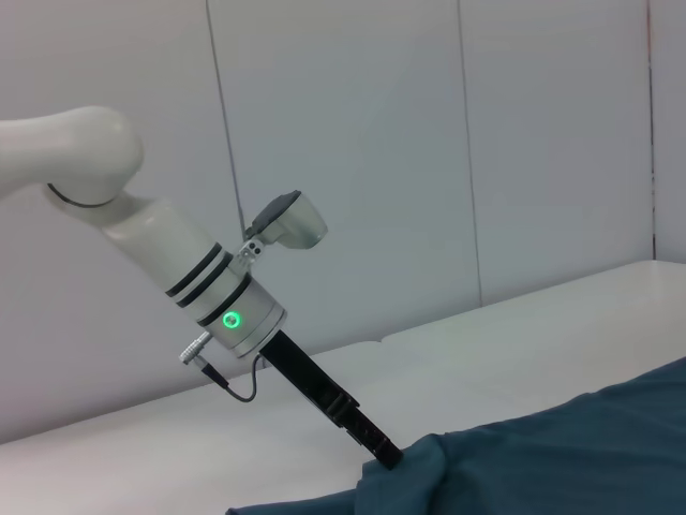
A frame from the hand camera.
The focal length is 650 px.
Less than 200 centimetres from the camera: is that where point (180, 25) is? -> Yep
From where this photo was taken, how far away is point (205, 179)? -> Roughly 86.2 centimetres from the viewpoint.
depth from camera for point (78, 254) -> It's 81.0 centimetres away.
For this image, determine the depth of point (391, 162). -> I'd estimate 97.5 centimetres.
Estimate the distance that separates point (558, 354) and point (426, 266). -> approx 26.6 centimetres
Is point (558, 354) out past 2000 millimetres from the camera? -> Nope
